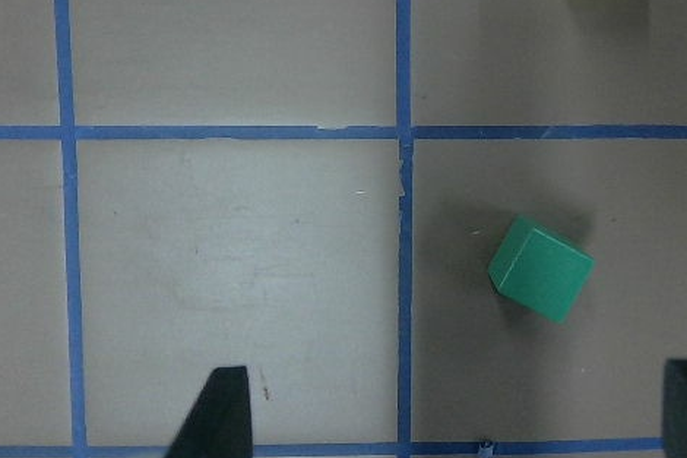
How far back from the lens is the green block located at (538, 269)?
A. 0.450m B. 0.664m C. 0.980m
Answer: A
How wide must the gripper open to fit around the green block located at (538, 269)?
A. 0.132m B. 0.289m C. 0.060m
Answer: C
